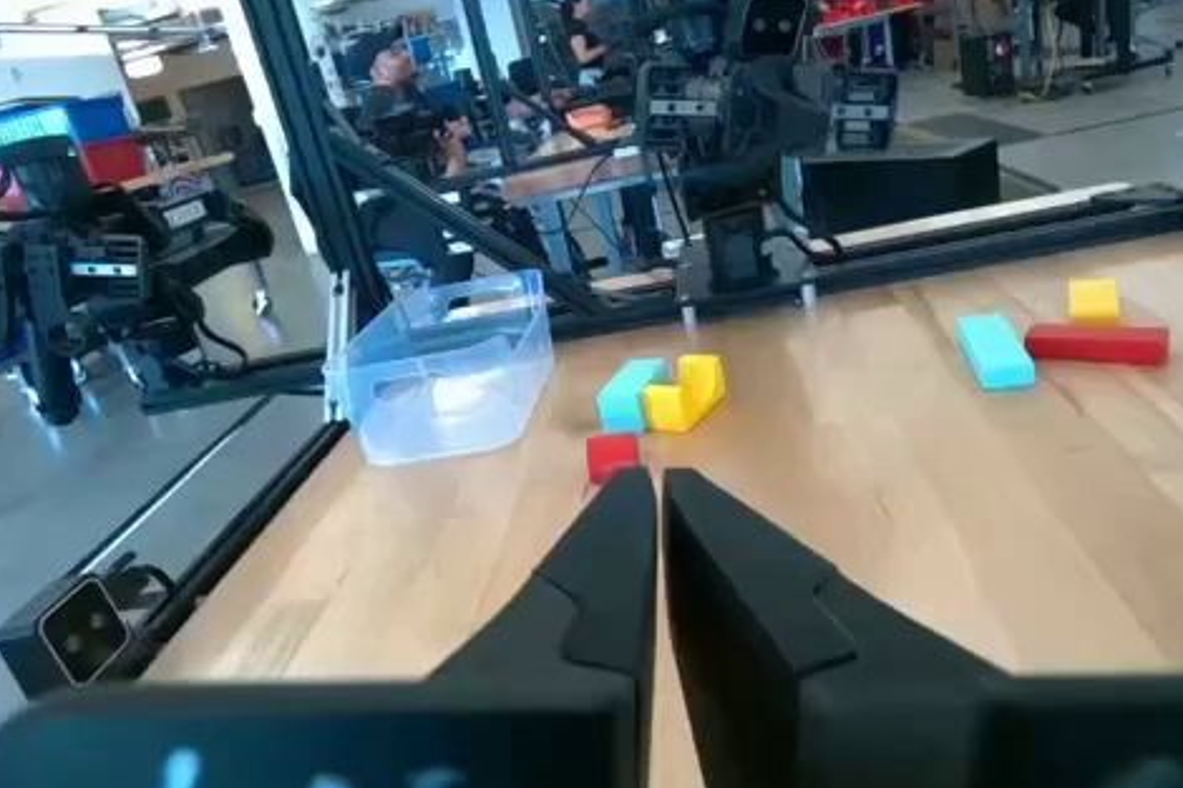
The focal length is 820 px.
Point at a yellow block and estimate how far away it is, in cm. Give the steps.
Pixel: (678, 404)
Edge pixels: (648, 425), (721, 362)
Span in pixels = √((721 − 648)² + (425 − 362)²) = 96 px
Actual span ≈ 6.8 cm
Depth = focal length × actual span ÷ span in pixels = 820 × 6.8 ÷ 96 = 58.1 cm
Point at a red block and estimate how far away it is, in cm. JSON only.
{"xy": [1058, 341], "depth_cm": 51.3}
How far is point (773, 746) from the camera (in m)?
0.063
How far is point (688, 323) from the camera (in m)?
0.736
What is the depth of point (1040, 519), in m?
0.373
